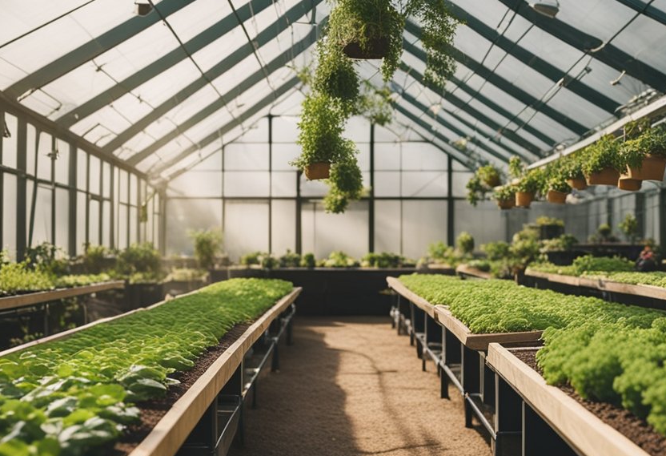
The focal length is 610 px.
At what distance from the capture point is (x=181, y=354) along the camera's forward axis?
2.80 meters

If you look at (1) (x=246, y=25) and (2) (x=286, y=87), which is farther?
(2) (x=286, y=87)

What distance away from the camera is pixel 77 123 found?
10.6 m

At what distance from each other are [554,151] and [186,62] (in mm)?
6922

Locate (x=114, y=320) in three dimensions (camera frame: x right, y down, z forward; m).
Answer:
(-1.55, 0.66, 4.32)

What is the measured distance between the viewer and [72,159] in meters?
11.0

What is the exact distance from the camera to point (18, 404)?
1.61 meters

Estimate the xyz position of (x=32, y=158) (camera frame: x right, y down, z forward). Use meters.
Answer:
(-4.57, -1.05, 9.34)

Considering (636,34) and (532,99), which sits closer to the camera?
(636,34)

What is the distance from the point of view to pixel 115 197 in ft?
45.1

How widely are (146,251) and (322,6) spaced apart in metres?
5.53

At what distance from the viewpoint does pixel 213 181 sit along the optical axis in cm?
1700

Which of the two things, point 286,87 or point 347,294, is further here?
point 286,87

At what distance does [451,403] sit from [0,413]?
14.4ft

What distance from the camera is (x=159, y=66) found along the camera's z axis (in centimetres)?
946

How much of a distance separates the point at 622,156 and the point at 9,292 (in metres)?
5.90

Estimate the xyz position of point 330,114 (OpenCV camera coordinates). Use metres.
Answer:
(-0.02, -1.06, 5.70)

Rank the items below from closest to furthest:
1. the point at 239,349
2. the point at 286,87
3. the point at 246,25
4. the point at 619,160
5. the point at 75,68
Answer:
the point at 239,349 → the point at 619,160 → the point at 75,68 → the point at 246,25 → the point at 286,87

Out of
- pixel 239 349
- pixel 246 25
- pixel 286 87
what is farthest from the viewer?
pixel 286 87

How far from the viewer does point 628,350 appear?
202 centimetres

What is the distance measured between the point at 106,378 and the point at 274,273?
33.6 feet

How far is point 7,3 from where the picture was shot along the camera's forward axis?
6.20 meters

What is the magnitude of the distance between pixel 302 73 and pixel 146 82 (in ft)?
14.4
